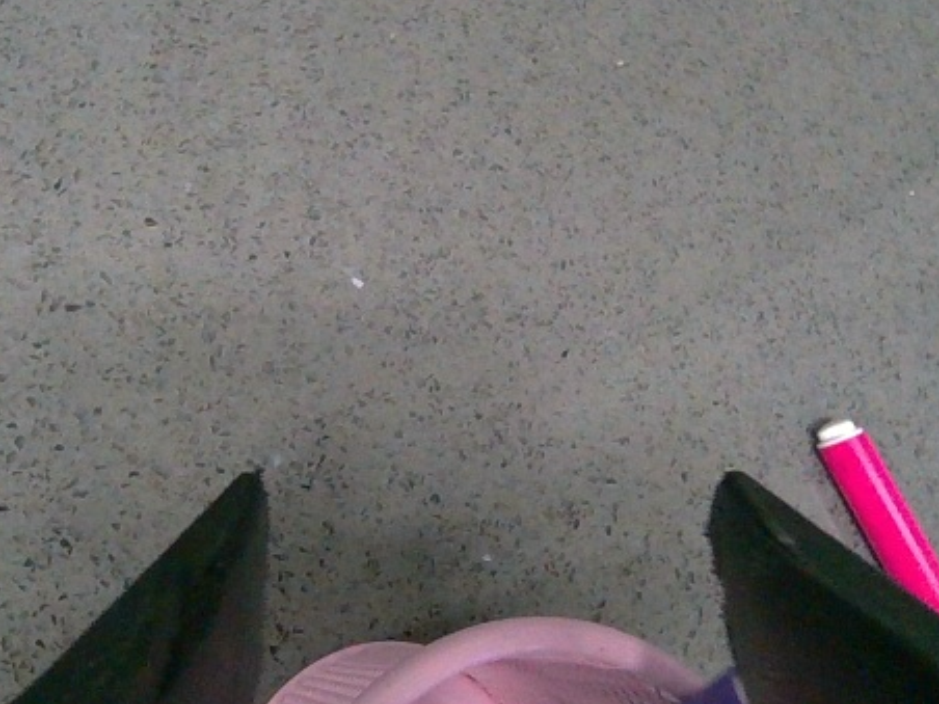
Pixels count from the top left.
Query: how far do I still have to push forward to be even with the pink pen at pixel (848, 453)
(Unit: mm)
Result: 134
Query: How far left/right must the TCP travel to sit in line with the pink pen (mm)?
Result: right: 138
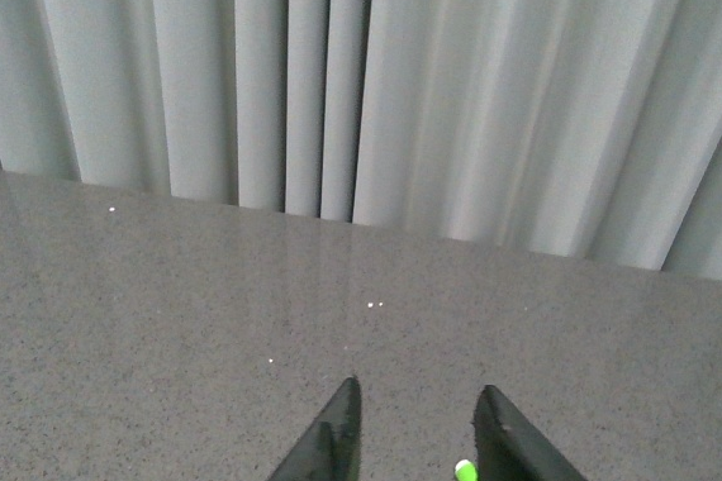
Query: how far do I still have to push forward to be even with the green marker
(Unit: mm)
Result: 169
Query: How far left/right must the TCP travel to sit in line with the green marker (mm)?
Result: right: 57
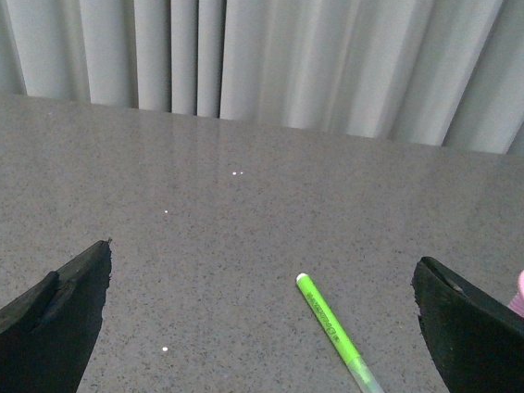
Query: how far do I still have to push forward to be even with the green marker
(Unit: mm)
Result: 118
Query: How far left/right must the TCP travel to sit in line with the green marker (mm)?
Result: right: 96
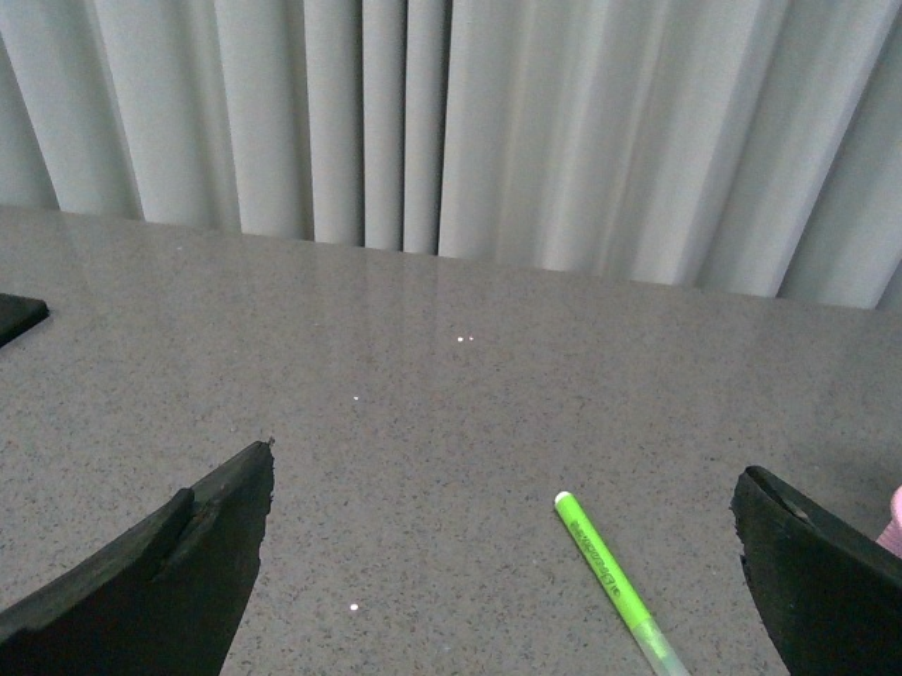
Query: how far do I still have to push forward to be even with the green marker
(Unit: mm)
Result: 99
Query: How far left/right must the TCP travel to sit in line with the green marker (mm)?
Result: right: 103
